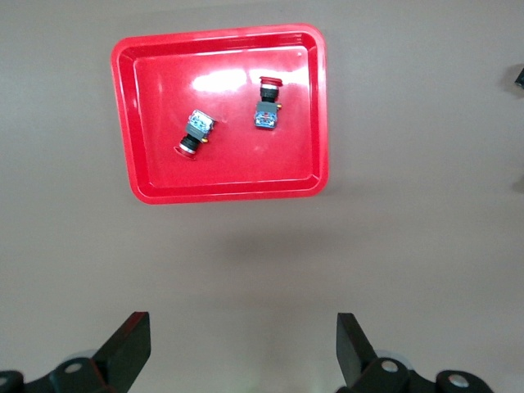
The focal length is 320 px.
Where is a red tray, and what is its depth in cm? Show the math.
Position in the image: (168, 75)
Edge pixels: (120, 122), (326, 108)
Span in pixels = √((326 - 120)² + (122 - 108)²) = 206 px
Actual span ≈ 32.9 cm
Depth = focal length · actual span / span in pixels = 320 · 32.9 / 206 = 51.1 cm
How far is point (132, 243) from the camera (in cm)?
58.8
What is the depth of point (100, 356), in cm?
11.5
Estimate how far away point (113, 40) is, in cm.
50.8
